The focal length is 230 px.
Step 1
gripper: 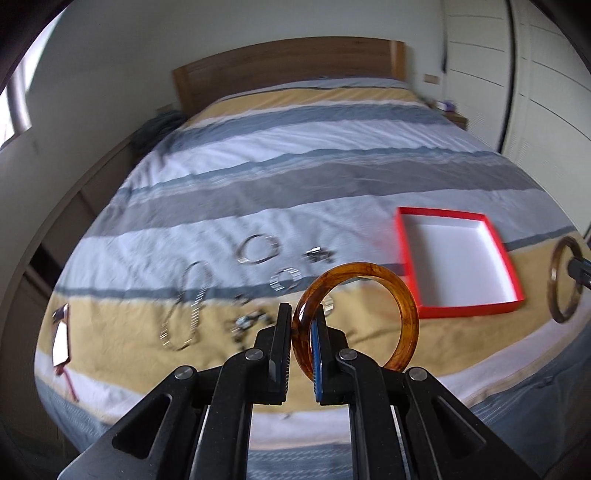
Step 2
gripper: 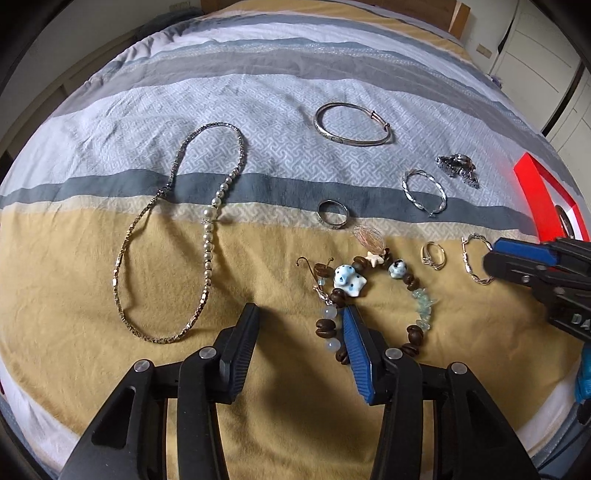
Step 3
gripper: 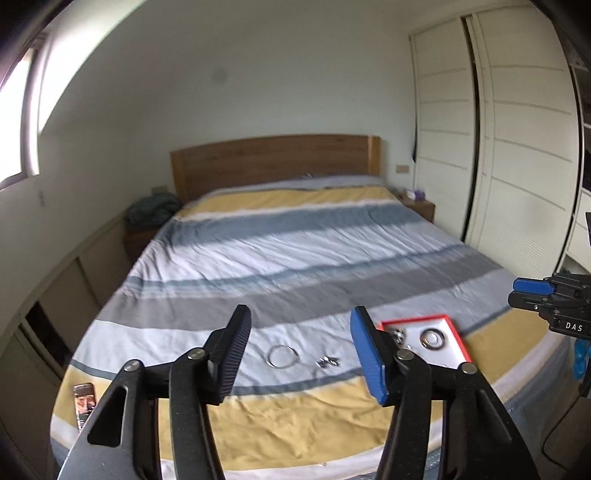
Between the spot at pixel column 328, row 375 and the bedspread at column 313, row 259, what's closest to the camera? the spot at pixel column 328, row 375
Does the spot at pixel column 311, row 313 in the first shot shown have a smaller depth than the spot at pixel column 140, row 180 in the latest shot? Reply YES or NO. YES
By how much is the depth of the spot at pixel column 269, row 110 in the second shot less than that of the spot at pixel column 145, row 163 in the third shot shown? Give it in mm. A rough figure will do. 1394 millimeters
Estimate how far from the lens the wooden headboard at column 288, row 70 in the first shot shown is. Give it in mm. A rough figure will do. 1297 millimeters
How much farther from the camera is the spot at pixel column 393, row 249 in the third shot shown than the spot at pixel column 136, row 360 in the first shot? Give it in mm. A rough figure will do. 658 millimeters
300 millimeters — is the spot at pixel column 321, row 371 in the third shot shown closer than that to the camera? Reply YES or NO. NO
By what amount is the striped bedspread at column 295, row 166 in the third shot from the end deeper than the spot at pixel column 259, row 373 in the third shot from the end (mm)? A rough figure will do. 511 millimeters
